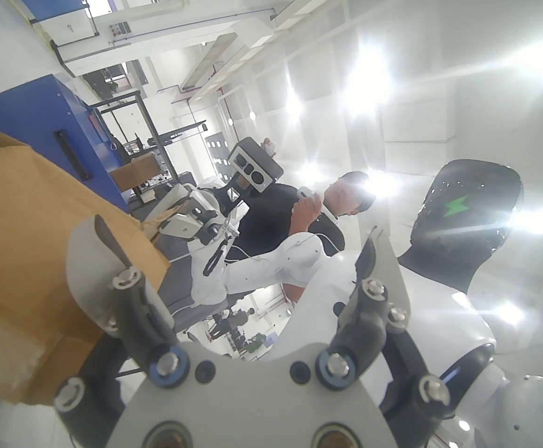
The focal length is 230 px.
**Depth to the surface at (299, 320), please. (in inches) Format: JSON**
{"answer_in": 16.4}

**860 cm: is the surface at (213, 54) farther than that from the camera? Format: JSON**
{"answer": false}

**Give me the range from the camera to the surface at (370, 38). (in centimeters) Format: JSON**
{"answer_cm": 485.2}

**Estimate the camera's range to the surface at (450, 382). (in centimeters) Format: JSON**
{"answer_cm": 30.4}

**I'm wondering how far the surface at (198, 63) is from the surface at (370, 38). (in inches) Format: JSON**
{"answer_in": 194.7}

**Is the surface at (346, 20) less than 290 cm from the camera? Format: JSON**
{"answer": false}

